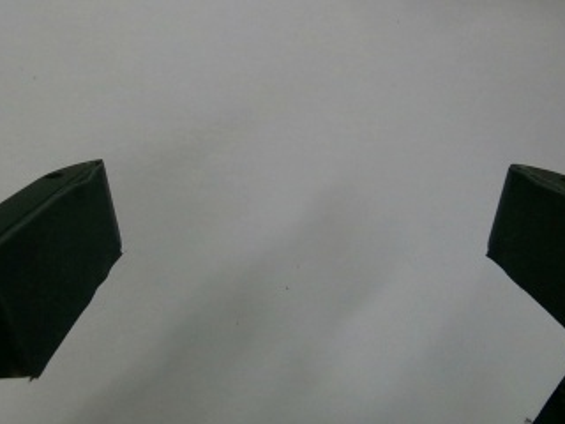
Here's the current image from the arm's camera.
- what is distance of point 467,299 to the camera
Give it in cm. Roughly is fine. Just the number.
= 16
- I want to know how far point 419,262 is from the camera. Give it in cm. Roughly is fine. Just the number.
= 17
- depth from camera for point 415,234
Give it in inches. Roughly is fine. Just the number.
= 7
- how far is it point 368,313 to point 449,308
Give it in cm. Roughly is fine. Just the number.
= 4
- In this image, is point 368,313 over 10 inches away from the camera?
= no
